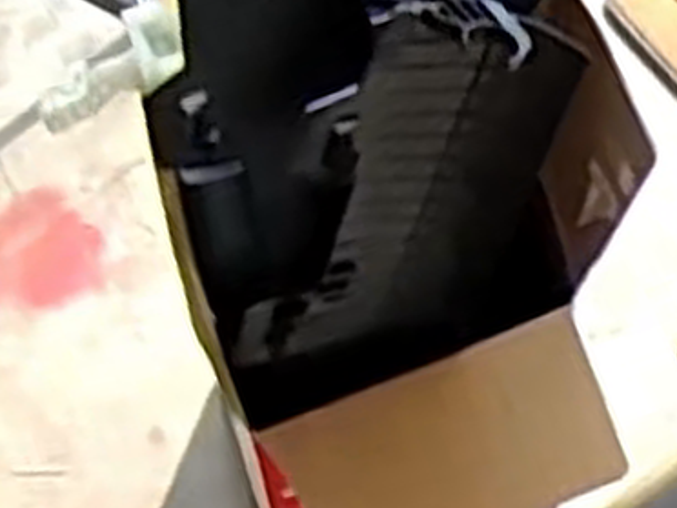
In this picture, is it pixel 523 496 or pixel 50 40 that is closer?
pixel 523 496

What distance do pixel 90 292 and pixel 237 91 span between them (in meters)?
0.548

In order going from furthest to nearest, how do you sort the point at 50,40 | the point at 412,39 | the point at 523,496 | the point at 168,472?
the point at 50,40, the point at 168,472, the point at 523,496, the point at 412,39

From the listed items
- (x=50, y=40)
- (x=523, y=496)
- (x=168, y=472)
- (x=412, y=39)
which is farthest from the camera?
(x=50, y=40)

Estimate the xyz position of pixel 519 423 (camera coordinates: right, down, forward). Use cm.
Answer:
(10.7, 10.1, 88.9)

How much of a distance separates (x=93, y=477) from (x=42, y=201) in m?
0.296

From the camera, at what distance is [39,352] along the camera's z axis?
1315mm

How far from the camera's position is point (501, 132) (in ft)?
2.663

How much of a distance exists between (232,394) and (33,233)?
1.820 feet

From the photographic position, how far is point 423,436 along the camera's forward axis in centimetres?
89.1

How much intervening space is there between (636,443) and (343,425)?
49.4 centimetres

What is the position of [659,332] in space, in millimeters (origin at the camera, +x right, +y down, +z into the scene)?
(283, 69, 1333)

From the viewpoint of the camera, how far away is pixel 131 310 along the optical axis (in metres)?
1.364

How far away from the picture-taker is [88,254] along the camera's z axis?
138.8 cm

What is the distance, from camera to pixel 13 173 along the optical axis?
1423 millimetres

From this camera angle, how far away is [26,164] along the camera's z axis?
4.682 ft

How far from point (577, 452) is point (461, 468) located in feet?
0.224

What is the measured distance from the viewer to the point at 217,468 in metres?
1.305

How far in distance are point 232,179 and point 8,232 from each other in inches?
20.86

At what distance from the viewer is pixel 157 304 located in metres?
1.370

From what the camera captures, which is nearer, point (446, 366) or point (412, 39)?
point (412, 39)

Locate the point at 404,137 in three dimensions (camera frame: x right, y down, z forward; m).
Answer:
(0.037, -0.065, 0.817)

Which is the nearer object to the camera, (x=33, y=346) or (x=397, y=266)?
(x=397, y=266)
